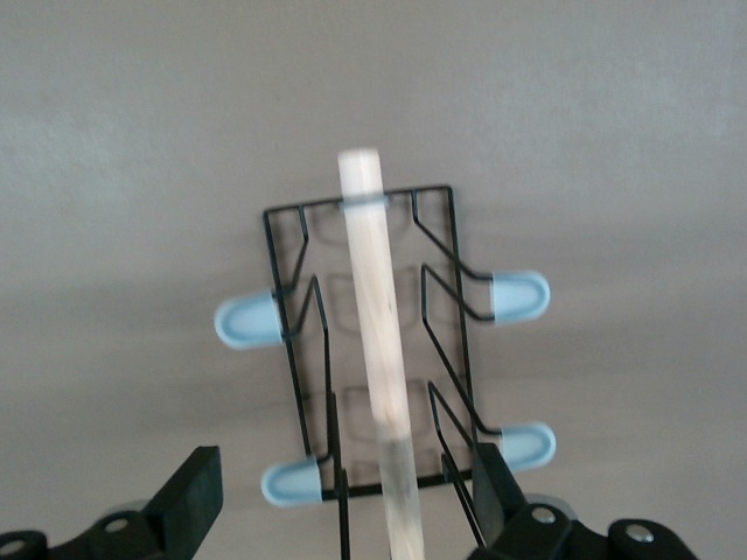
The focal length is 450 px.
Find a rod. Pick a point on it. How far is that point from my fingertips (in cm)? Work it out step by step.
Where the fingertips would meet: pixel (348, 456), depth ~ 16.4 cm
Rod: pixel (383, 363), depth ~ 16.1 cm
Forward = object depth - fingertip depth = 16.1 - 16.4 = -0.3 cm
Right of the fingertips ~ 1.3 cm
Down from the fingertips ~ -3.4 cm
Total distance = sqrt(forward**2 + right**2 + down**2) = sqrt((-0.3)**2 + 1.3**2 + (-3.4)**2) = 3.7 cm
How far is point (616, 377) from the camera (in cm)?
35.0
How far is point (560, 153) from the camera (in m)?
0.316
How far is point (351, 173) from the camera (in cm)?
14.8
